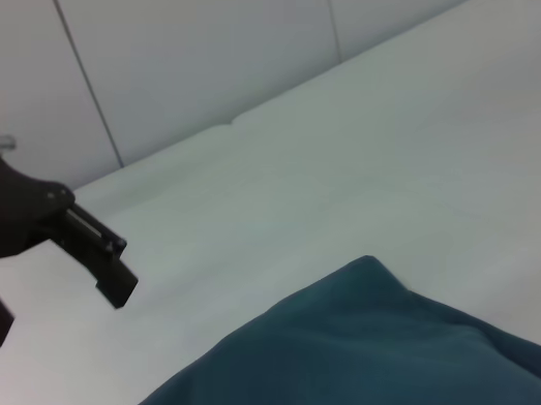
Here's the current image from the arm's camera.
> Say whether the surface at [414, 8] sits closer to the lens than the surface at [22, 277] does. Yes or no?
No
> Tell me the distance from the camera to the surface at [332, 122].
Its depth is about 0.794 m.
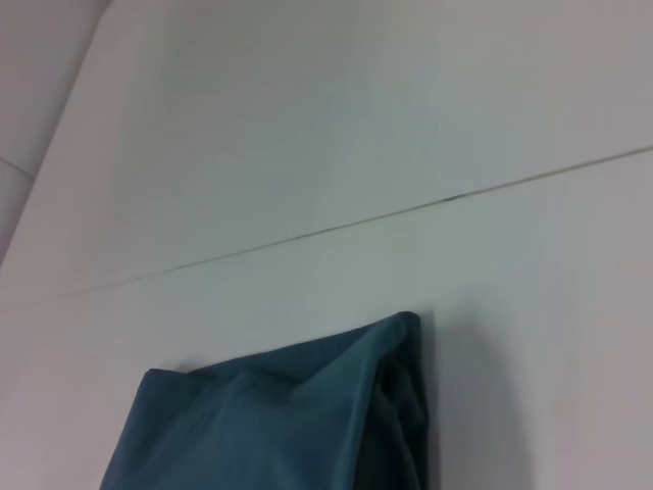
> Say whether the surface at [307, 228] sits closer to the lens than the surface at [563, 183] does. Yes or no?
No
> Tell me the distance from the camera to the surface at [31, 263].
Its depth is about 0.815 m.
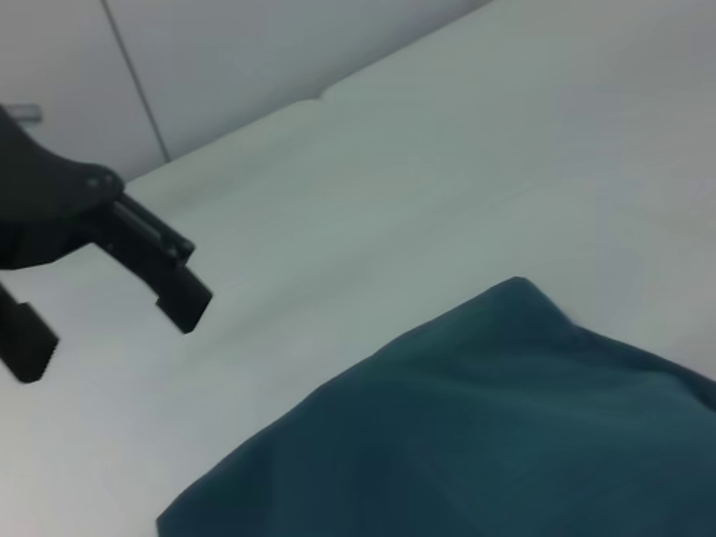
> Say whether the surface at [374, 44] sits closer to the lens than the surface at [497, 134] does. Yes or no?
No
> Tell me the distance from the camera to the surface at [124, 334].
Its depth is about 0.620 m.
